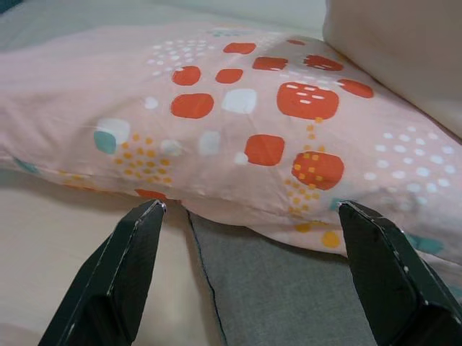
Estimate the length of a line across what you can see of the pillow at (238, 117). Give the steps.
Actual span ≈ 20.2 cm
Opposite edges: (218, 221), (256, 30)
Span in the image = √((256 - 218)² + (221 - 30)²) = 195 px
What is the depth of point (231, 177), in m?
0.246
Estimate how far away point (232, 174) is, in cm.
24.4
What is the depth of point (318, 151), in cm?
22.0
